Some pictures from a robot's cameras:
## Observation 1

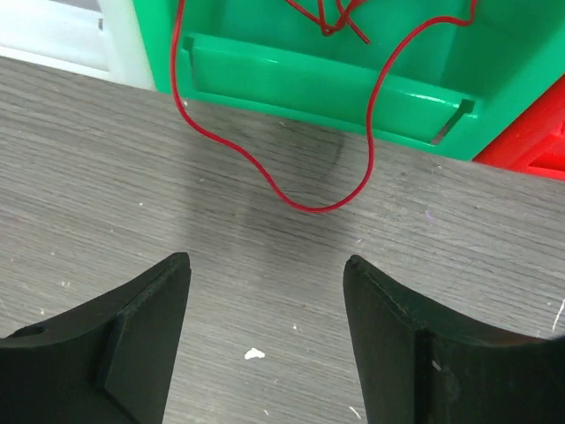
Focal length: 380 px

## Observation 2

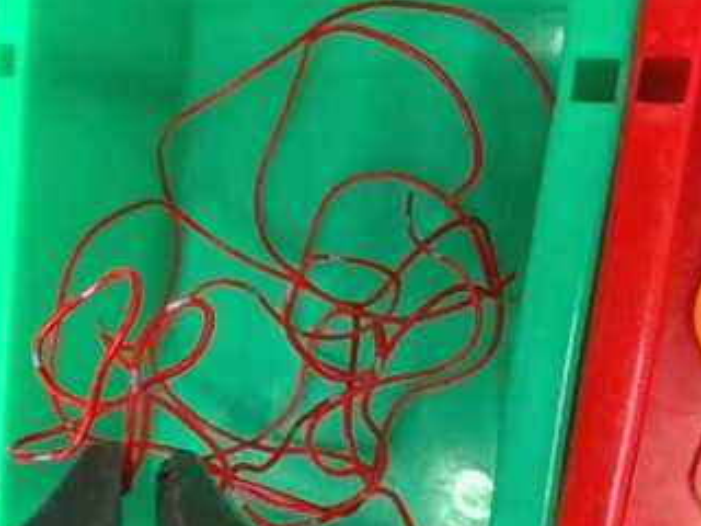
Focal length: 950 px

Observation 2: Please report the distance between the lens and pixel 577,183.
Roughly 6.5 inches.

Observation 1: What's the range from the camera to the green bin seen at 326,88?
Roughly 5.1 inches.

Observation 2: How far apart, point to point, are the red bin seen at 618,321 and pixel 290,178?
Roughly 4.4 inches.

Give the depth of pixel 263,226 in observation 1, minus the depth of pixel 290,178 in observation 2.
-2.7 inches.

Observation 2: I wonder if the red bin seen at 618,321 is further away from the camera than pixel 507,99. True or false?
False.

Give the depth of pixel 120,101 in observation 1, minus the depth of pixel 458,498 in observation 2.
-2.9 inches.

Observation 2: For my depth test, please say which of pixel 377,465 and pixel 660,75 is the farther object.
Pixel 377,465.

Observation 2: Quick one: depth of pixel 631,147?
Roughly 6.3 inches.

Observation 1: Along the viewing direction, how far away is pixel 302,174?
Roughly 7.0 inches.

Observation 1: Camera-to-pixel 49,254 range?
Roughly 7.6 inches.

